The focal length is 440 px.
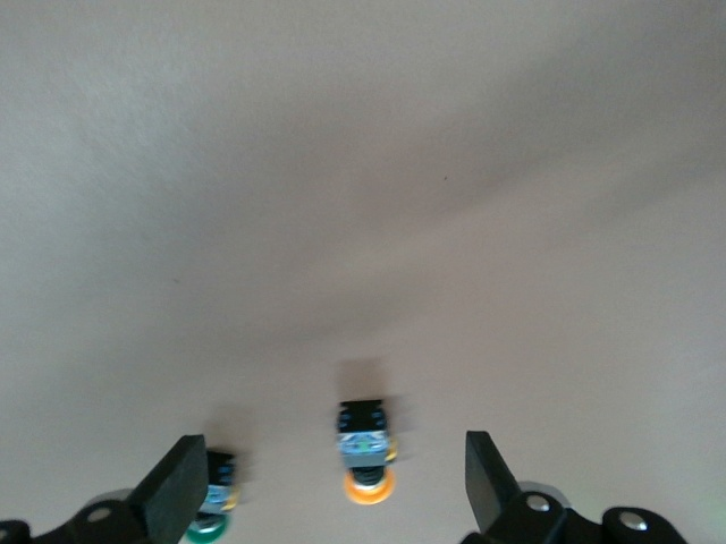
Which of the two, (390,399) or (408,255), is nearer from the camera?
(408,255)

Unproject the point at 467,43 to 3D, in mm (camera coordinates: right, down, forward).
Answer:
(46, -107, 200)

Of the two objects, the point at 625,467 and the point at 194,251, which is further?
the point at 625,467

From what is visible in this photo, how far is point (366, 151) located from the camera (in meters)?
0.227

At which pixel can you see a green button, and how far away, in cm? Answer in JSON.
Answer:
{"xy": [214, 510], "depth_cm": 35.1}

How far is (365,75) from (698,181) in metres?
0.187

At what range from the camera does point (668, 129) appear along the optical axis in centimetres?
22.1

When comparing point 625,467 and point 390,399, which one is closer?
point 390,399

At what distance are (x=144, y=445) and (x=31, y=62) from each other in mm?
280

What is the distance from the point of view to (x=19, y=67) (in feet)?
0.673

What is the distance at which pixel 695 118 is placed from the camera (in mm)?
218

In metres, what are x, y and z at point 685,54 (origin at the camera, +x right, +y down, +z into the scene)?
(0.148, -0.103, 0.203)

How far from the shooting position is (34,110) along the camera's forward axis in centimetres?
21.5

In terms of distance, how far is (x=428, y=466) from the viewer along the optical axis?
1.205ft

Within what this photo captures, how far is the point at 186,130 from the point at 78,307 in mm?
144

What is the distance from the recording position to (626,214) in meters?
0.246

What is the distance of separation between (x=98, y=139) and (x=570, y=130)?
0.240 m

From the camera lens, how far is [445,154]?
228 mm
